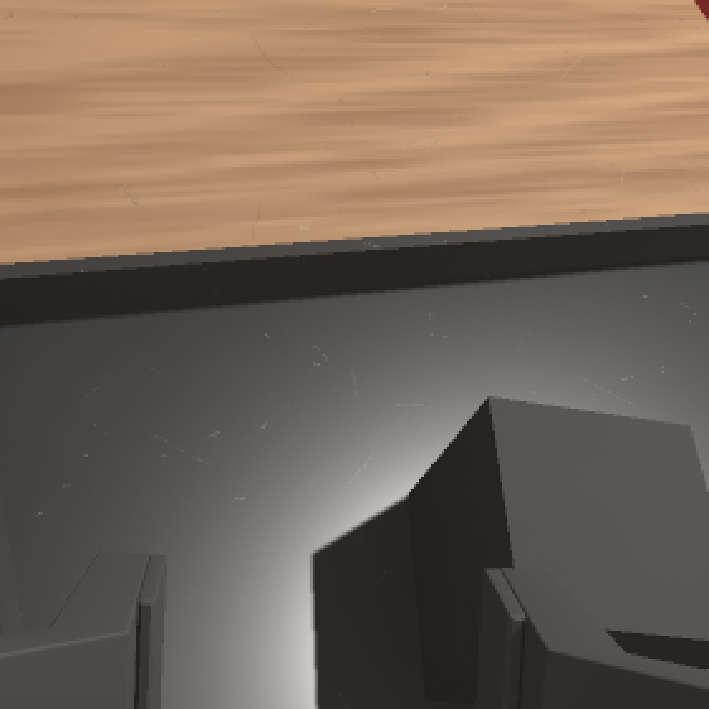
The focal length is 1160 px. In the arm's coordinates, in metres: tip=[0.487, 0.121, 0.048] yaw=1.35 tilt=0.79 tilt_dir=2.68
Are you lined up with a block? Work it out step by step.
Block: pixel (576, 523)
Where the gripper would land, going straight down: below the picture
Error right in the picture: about 0.058 m
Error up in the picture: about 0.040 m
Picture right, in the arm's axes = (cos(yaw), sin(yaw)) = (cos(1.35), sin(1.35)) = (0.219, 0.976)
Picture up, in the arm's axes = (-sin(yaw), cos(yaw)) = (-0.976, 0.219)
Move = error right * picture right + error up * picture up = 0.058 * (0.219, 0.976) + 0.040 * (-0.976, 0.219) = (-0.026, 0.065) m
New position = tip + move = (0.487, 0.121) + (-0.026, 0.065) = (0.461, 0.186) m
Length of the move = sqrt((-0.026)^2 + 0.065^2) = 0.070 m
Lined up (within 0.02 m)? 0.070 >= 0.02, so no
